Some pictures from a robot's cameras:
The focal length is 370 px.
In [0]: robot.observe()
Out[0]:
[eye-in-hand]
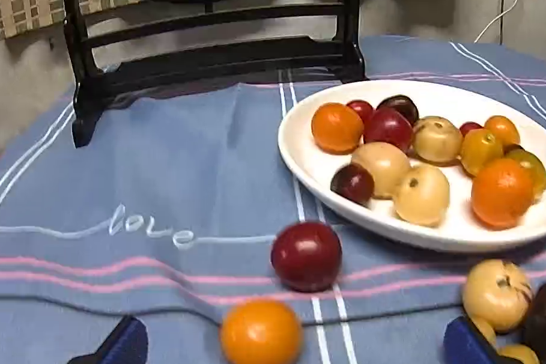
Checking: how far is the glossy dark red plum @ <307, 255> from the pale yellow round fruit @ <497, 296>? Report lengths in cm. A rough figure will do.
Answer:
10
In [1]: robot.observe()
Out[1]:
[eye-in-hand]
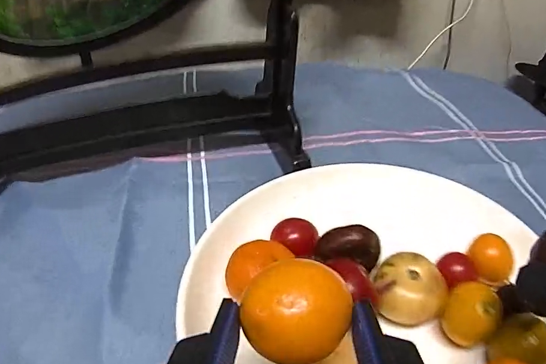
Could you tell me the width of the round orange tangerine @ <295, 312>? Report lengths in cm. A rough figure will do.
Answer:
3
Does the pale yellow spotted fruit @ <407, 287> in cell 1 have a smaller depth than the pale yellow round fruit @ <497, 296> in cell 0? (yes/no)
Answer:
No
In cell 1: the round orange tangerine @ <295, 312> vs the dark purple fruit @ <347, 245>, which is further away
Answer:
dark purple fruit
